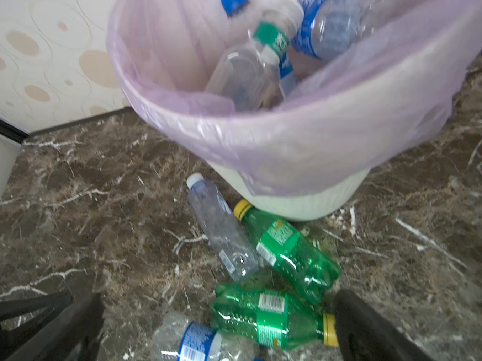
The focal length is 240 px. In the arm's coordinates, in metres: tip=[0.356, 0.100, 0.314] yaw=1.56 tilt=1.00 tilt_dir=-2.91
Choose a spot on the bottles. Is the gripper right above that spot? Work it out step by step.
Bottles: at (218, 297)
Where the gripper would land: (285, 303)
Gap right in the image ≈ -0.092 m
Gap up in the image ≈ 0.007 m
Image right, in the arm's axes = (cos(yaw), sin(yaw)) = (cos(1.56), sin(1.56)) = (0.011, 1.000)
Image up, in the arm's axes = (-sin(yaw), cos(yaw)) = (-1.000, 0.011)
Move = gap right * image right + gap up * image up = -0.092 * (0.011, 1.000) + 0.007 * (-1.000, 0.011) = (-0.008, -0.092) m
Target = tip + move = (0.356, 0.100) + (-0.008, -0.092) = (0.348, 0.008) m
Distance to move = sqrt((-0.008)^2 + (-0.092)^2) = 0.092 m
Lined up (within 0.02 m)? 0.092 >= 0.02, so no
